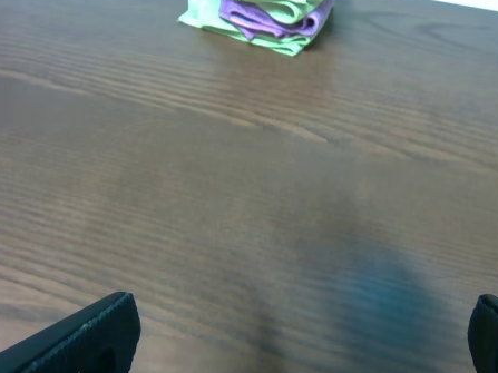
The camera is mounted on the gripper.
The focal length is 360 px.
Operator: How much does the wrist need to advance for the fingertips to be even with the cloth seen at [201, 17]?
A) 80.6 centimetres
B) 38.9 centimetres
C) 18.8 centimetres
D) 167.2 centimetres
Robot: B) 38.9 centimetres
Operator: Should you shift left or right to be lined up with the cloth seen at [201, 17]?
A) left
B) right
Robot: A) left
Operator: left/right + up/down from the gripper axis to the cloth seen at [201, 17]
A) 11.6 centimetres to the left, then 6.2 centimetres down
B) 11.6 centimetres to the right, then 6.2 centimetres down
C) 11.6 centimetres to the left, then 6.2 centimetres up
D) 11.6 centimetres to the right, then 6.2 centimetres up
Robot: C) 11.6 centimetres to the left, then 6.2 centimetres up
